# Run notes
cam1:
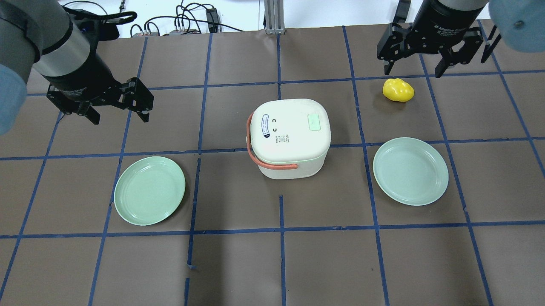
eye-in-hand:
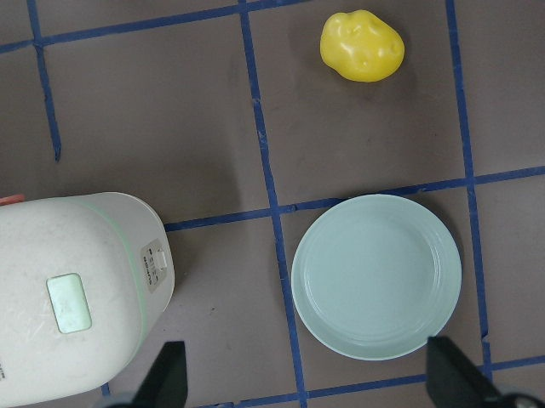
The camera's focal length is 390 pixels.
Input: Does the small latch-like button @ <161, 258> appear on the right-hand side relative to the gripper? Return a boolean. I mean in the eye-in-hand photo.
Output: false
